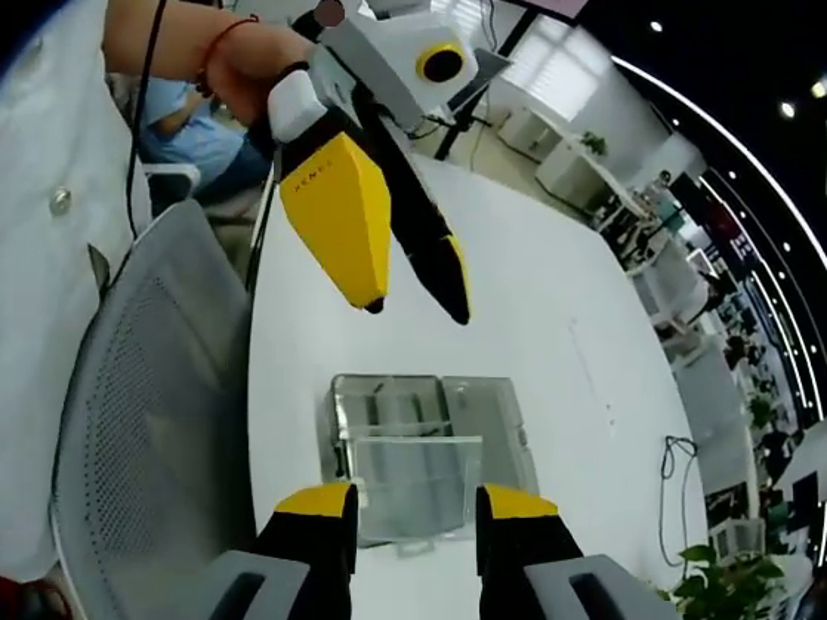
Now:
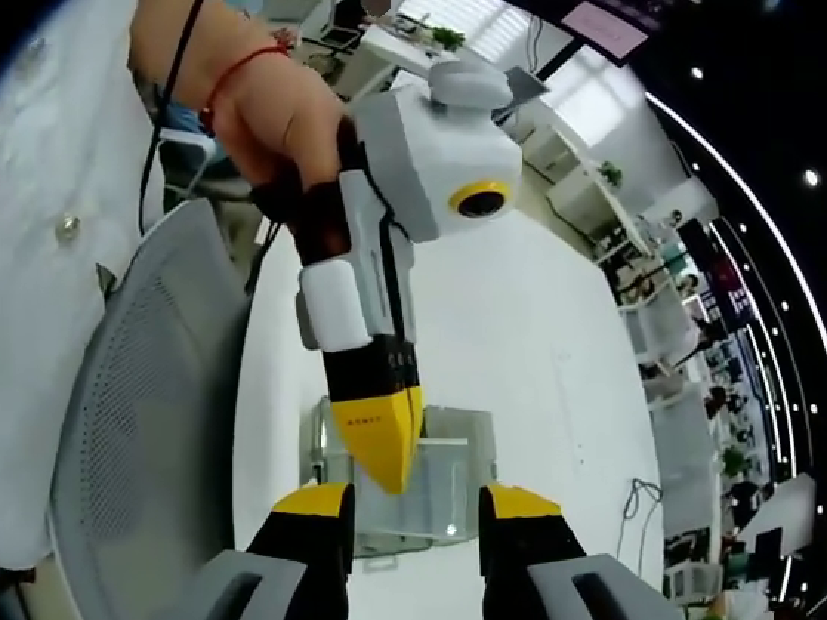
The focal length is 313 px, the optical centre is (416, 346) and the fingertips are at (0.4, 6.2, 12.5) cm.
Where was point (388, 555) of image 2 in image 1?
[421, 538]
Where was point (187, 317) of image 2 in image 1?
[189, 315]
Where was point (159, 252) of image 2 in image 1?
[153, 251]
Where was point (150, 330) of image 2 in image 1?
[152, 327]
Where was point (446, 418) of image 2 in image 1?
[466, 389]
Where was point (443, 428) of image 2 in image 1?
[463, 401]
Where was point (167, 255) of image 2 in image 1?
[162, 253]
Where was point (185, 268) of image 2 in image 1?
[182, 266]
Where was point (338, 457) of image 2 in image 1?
[357, 441]
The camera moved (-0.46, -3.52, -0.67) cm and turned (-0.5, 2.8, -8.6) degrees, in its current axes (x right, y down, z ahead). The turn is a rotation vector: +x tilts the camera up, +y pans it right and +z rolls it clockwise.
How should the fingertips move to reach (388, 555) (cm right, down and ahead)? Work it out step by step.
Match in image 1: (421, 538)
Lens distortion: too large to triangulate
Estimated depth: about 25.3 cm
Right of the camera: about -2.7 cm
Down from the camera: about 20.2 cm
From the fingertips = (right, down, depth) - fingertips = (-2.7, 20.2, 25.3) - (0.4, 6.2, 12.5) = (-3.1, 14.0, 12.8) cm
Between the fingers? no
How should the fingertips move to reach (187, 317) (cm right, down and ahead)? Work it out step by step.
Match in image 1: (189, 315)
Lens distortion: too large to triangulate
Estimated depth: about 22.3 cm
Right of the camera: about -20.4 cm
Down from the camera: about -2.6 cm
From the fingertips = (right, down, depth) - fingertips = (-20.4, -2.6, 22.3) - (0.4, 6.2, 12.5) = (-20.8, -8.8, 9.8) cm
Between the fingers? no
